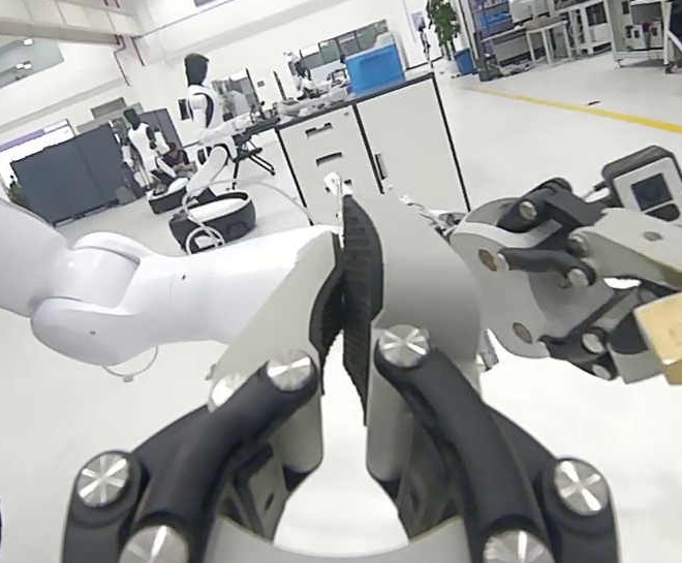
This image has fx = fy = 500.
What depth does the camera see the spot at [642, 21] at in feet? Just the number.
15.8
camera to the spot at [499, 399] distance pls
Measure in feet. Just the number.
1.8
Do you think the spot at [672, 16] or the spot at [100, 190] is closer to the camera?
spot at [672, 16]
what depth is the spot at [282, 41] at
Measure in feet. Just the number.
21.4
How far into the scene is the spot at [168, 396], counting from the camera in feet? Just the number.
7.8
The spot at [394, 158] — depth in feet? Just the number.
8.1
